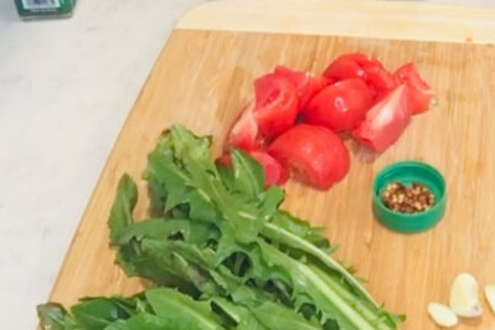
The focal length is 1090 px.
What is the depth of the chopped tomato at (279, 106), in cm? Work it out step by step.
Edges: (274, 70), (274, 139)
Real size ~ 4.8 cm
Apparent size = 139 - 70 = 69 px
Depth = focal length * real size / apparent size = 1090 * 4.8 / 69 = 75.8 cm
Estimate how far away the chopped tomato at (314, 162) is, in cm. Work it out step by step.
Edges: (292, 126), (336, 185)
Real size ~ 4.9 cm
Apparent size = sqrt((336 - 292)**2 + (185 - 126)**2) = 74 px
Depth = focal length * real size / apparent size = 1090 * 4.9 / 74 = 72.2 cm
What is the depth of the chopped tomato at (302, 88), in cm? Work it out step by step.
Edges: (275, 67), (302, 111)
Real size ~ 3.7 cm
Apparent size = sqrt((302 - 275)**2 + (111 - 67)**2) = 52 px
Depth = focal length * real size / apparent size = 1090 * 3.7 / 52 = 77.6 cm
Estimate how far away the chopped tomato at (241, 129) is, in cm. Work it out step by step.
Edges: (250, 102), (249, 150)
Real size ~ 3.3 cm
Apparent size = sqrt((250 - 249)**2 + (150 - 102)**2) = 48 px
Depth = focal length * real size / apparent size = 1090 * 3.3 / 48 = 74.9 cm
